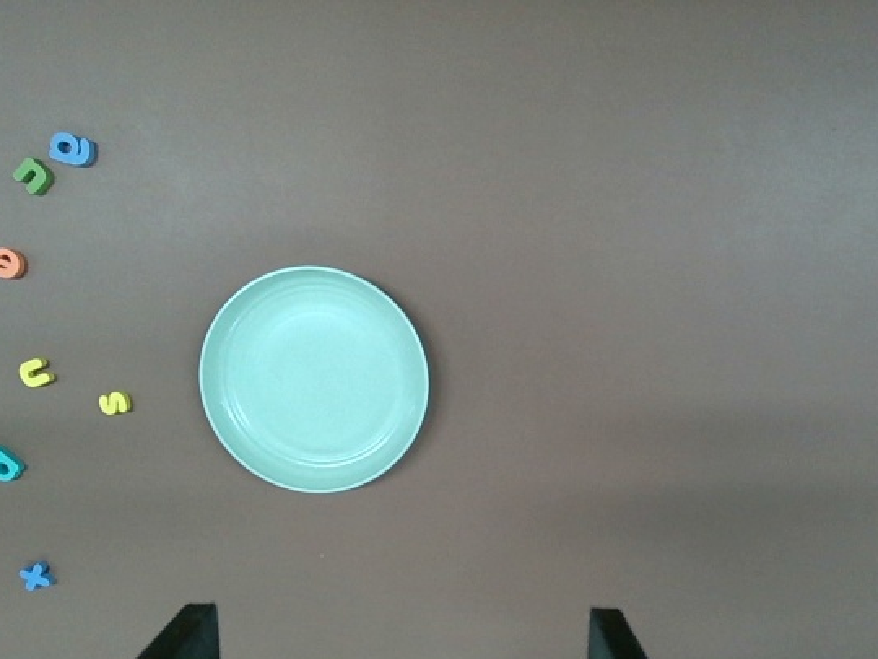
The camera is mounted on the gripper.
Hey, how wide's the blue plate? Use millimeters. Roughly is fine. 198 millimetres.
